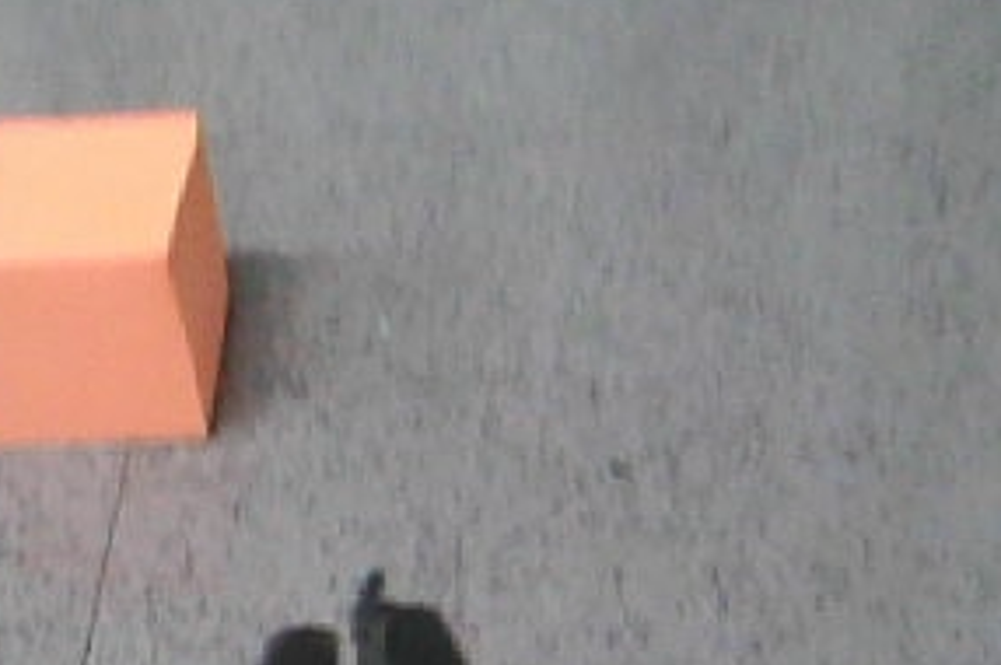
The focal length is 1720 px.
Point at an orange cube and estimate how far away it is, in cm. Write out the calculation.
Position in the image: (78, 281)
Edges: (71, 115), (83, 437)
Span in pixels = √((83 - 71)² + (437 - 115)²) = 322 px
Real span ≈ 8.3 cm
Distance = focal length × real span / span in pixels = 1720 × 8.3 / 322 = 44.3 cm
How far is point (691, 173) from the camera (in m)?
0.512
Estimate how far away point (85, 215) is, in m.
0.417
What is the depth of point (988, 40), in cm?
55.4
